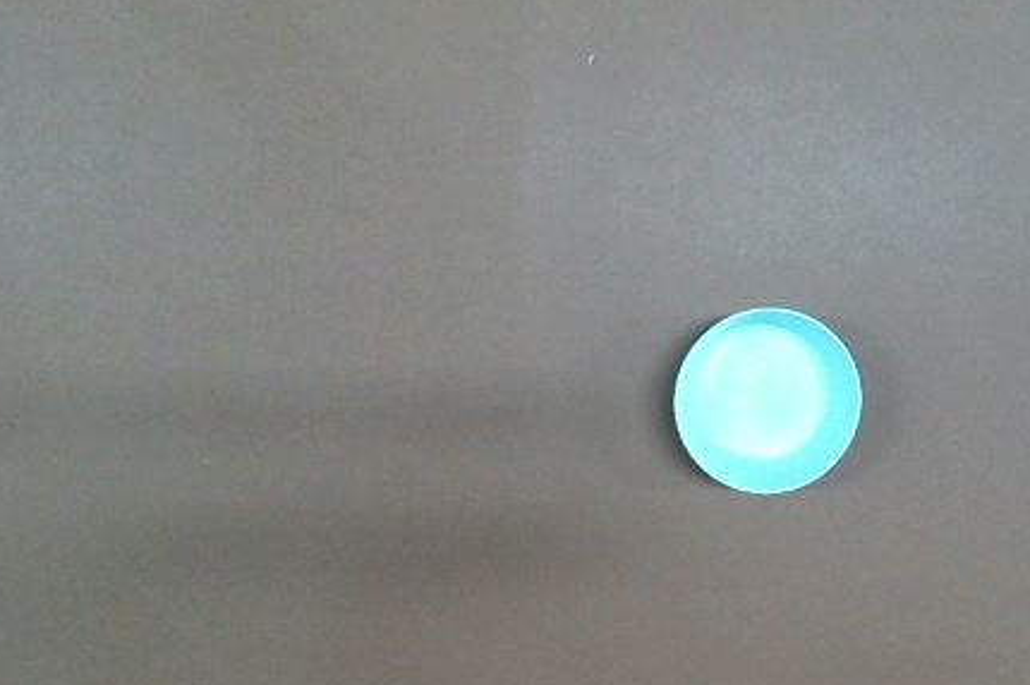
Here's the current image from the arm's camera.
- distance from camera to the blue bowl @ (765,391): 622 mm
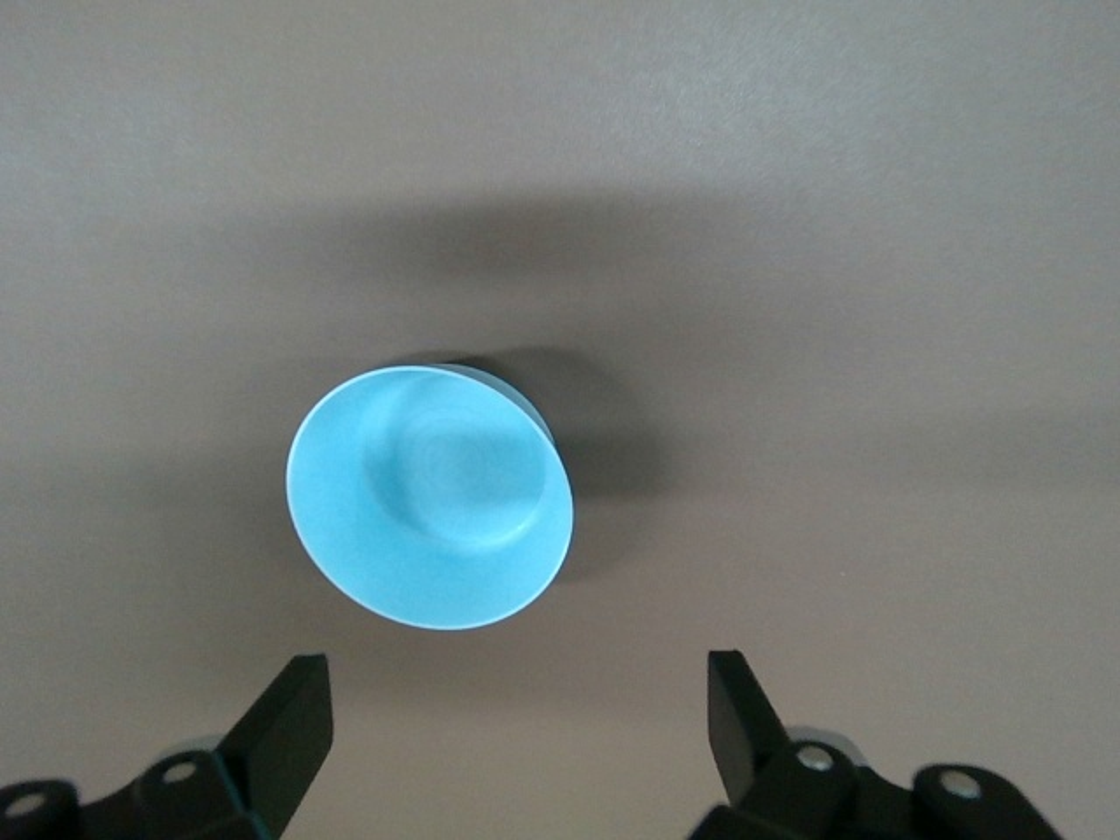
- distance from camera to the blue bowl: 324 mm
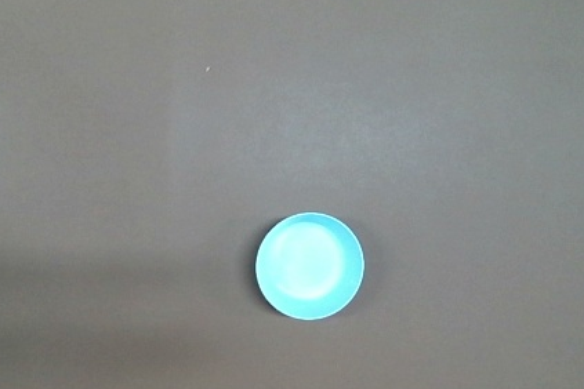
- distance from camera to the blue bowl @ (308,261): 621 mm
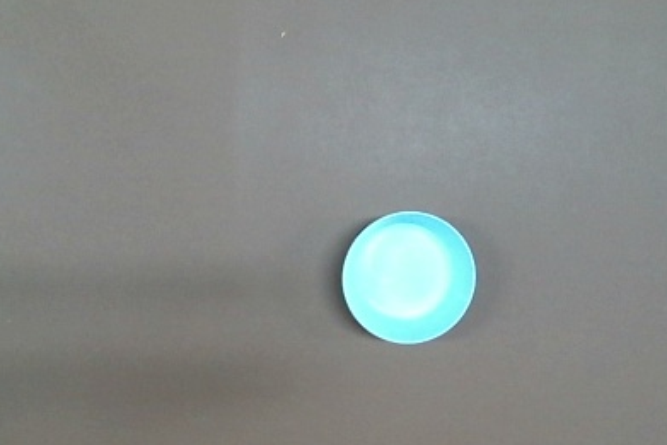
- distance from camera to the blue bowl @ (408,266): 622 mm
